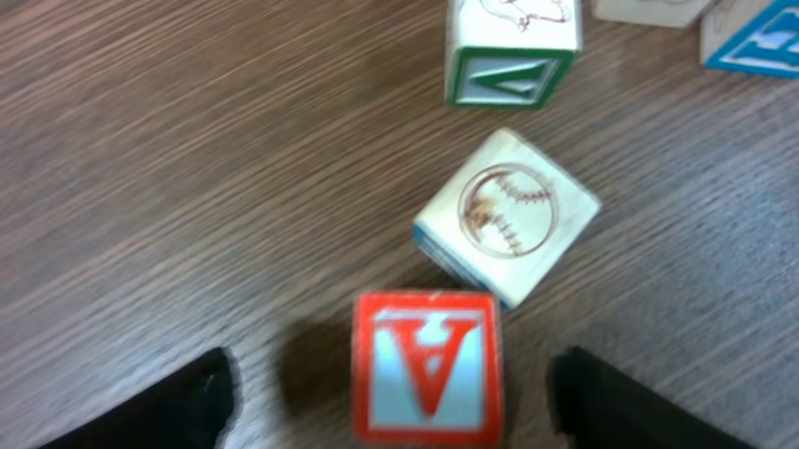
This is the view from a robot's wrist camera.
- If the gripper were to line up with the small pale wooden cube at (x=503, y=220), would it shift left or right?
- Right
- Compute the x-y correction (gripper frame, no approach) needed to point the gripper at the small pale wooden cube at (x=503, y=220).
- Right 0.024 m and up 0.033 m
